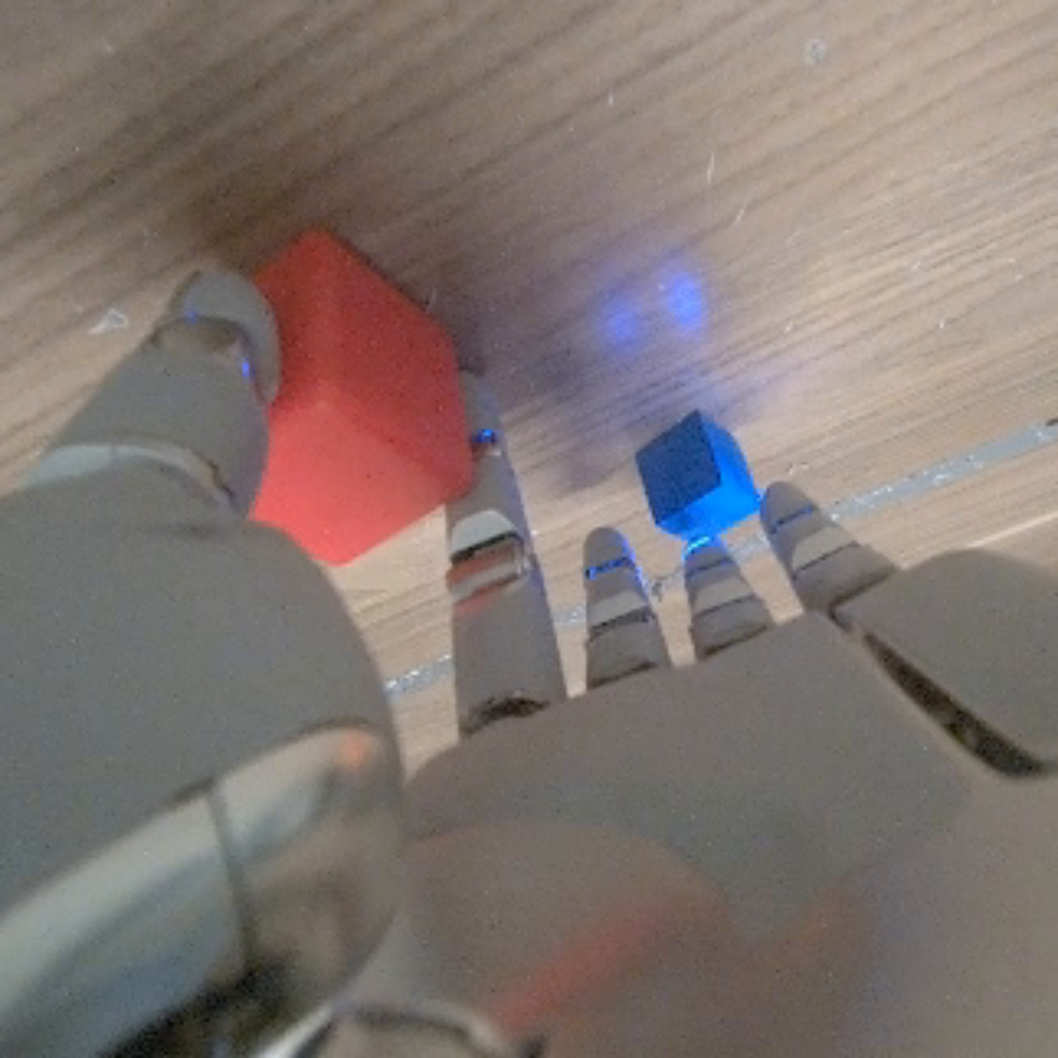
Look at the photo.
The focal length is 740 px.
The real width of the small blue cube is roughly 31mm.
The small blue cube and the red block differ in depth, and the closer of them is the red block.
